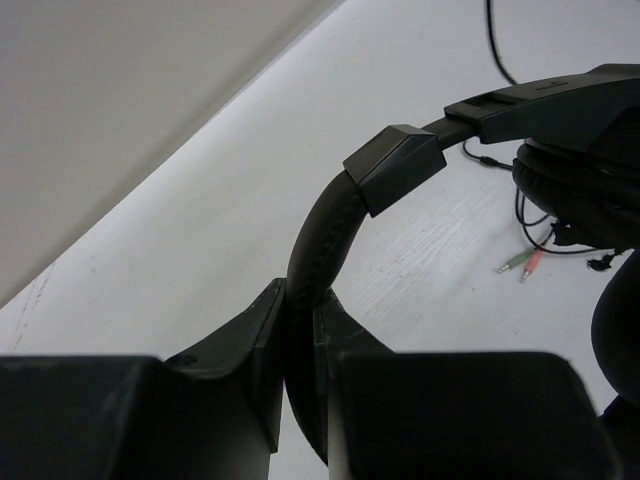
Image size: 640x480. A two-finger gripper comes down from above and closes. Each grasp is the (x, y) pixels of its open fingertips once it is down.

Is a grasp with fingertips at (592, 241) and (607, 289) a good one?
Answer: Yes

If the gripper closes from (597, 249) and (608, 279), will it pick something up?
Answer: Yes

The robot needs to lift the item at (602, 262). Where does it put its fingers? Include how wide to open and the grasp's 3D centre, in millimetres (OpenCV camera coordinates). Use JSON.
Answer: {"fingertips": [[590, 250], [602, 280]], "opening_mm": 36, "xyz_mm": [300, 22, 424]}

